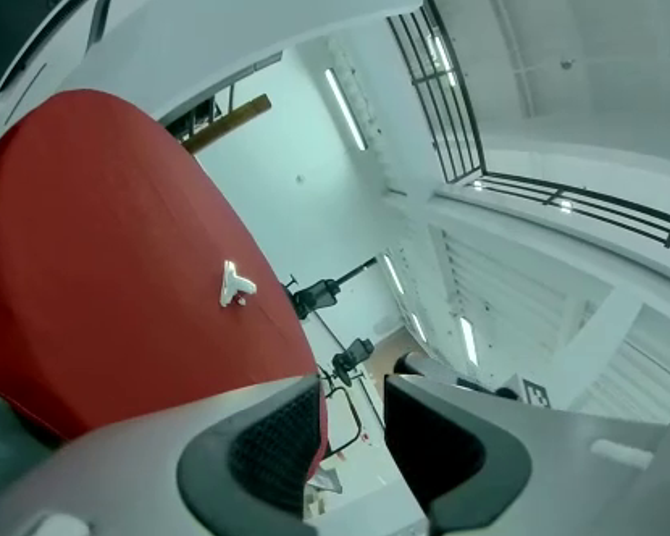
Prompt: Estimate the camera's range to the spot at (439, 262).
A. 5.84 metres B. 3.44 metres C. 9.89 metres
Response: B

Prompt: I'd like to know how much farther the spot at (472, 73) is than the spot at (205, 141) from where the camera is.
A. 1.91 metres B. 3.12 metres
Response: A

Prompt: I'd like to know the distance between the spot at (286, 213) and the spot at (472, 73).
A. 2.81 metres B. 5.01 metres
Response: B

